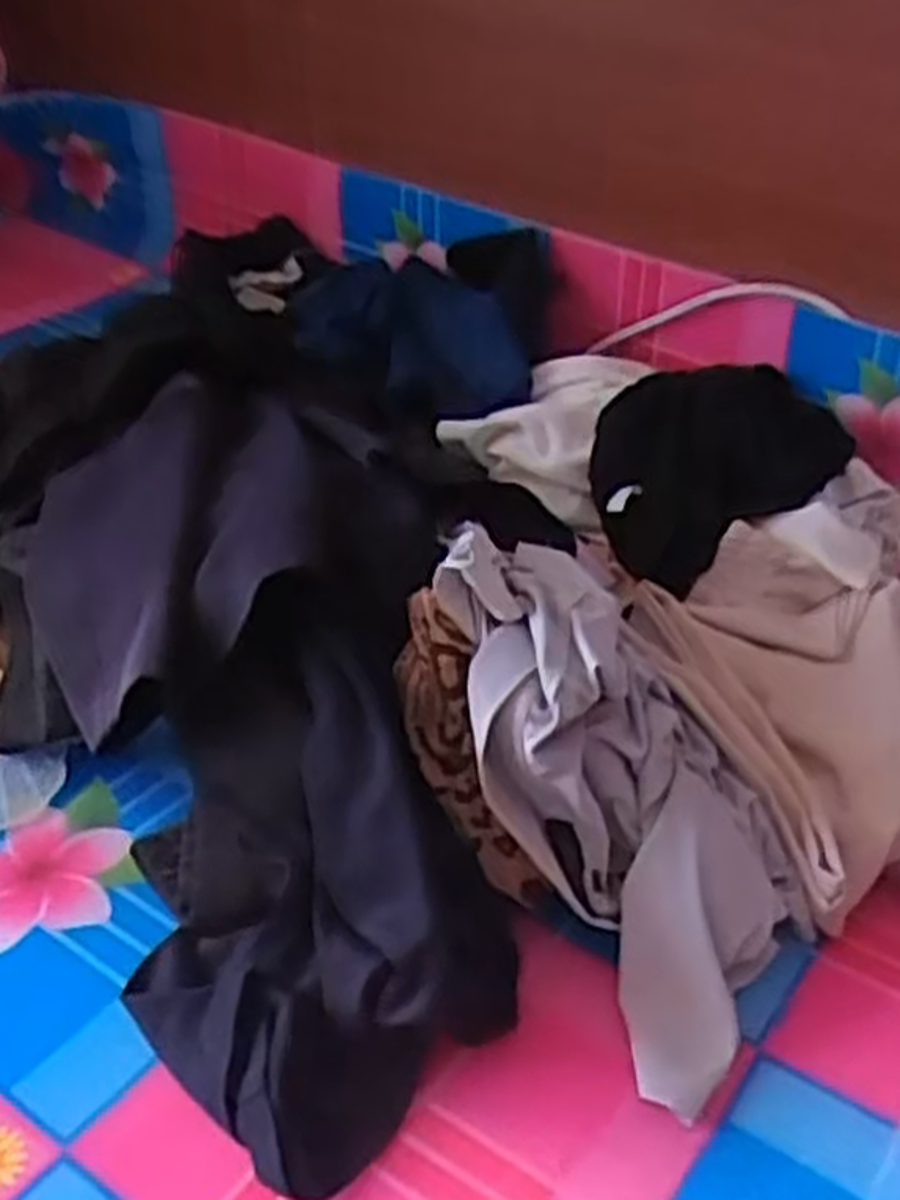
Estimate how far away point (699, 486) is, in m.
0.928
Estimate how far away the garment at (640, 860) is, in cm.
67.9
